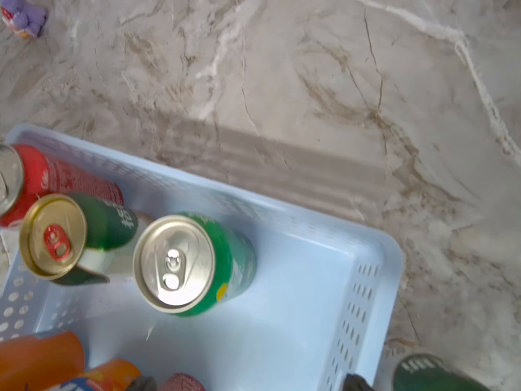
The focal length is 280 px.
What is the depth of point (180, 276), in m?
0.169
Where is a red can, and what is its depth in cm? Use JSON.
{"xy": [10, 175], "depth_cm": 20.7}
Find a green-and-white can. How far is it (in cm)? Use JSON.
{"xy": [79, 233], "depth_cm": 18.8}
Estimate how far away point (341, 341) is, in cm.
22.4
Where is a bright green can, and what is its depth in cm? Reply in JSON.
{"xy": [195, 262], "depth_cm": 16.9}
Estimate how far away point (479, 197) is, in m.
0.242
